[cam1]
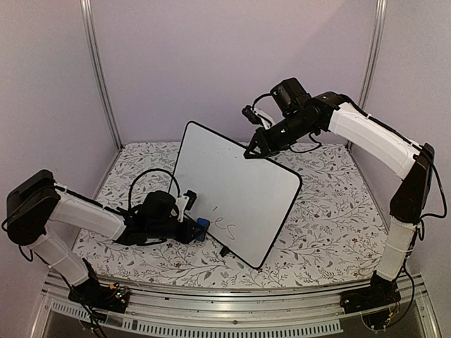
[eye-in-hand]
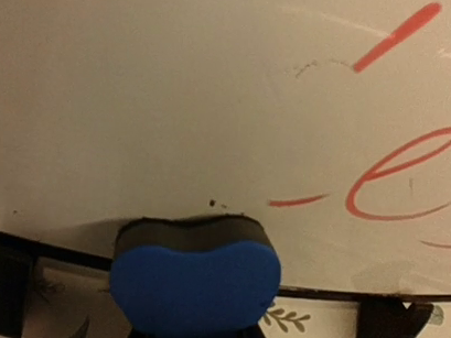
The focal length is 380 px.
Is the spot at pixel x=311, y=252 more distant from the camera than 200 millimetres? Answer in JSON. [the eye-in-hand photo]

{"estimate": false}

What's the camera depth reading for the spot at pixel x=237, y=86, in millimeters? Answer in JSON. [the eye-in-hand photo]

{"estimate_mm": 73}

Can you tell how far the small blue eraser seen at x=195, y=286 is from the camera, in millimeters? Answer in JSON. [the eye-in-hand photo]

{"estimate_mm": 78}

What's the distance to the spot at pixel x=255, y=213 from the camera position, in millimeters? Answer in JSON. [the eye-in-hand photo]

{"estimate_mm": 96}

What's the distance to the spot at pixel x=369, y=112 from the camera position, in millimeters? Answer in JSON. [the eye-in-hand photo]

{"estimate_mm": 81}

